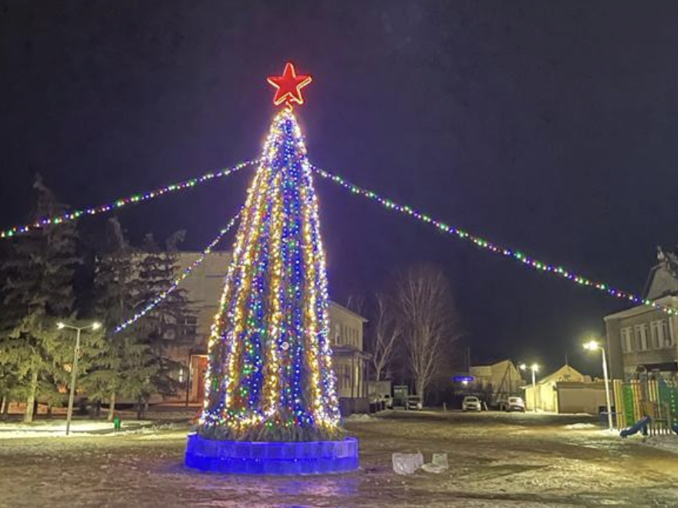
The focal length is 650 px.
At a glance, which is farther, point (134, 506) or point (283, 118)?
point (283, 118)

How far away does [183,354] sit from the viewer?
47456 mm

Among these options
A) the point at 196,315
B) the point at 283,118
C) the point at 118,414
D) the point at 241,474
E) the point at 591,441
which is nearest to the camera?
the point at 241,474

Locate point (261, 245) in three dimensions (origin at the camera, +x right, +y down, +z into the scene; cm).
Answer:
(-178, -19, 1495)

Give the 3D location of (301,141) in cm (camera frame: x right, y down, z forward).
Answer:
(-90, -274, 1590)

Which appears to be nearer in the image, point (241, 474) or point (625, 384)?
point (241, 474)

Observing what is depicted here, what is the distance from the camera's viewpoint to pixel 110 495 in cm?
1092

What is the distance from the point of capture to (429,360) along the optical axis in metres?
55.4

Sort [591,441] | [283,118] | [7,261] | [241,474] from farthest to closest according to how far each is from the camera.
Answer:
[7,261] > [591,441] > [283,118] > [241,474]

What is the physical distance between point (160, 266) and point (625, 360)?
30393 mm

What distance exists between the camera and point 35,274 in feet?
97.3

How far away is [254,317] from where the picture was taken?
47.3ft

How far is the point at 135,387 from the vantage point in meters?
30.9

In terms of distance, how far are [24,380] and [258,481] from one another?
66.4 feet

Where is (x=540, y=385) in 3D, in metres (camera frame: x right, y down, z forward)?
(18.75, 12.28, 60.74)

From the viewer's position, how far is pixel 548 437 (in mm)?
26507

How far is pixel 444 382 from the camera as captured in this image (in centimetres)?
6831

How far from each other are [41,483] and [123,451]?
6.45 metres

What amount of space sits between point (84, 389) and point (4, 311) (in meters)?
4.93

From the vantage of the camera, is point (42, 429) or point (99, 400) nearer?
point (42, 429)

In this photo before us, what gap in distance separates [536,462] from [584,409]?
3947 centimetres

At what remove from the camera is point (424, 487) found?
12294 millimetres

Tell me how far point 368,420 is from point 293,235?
83.4ft
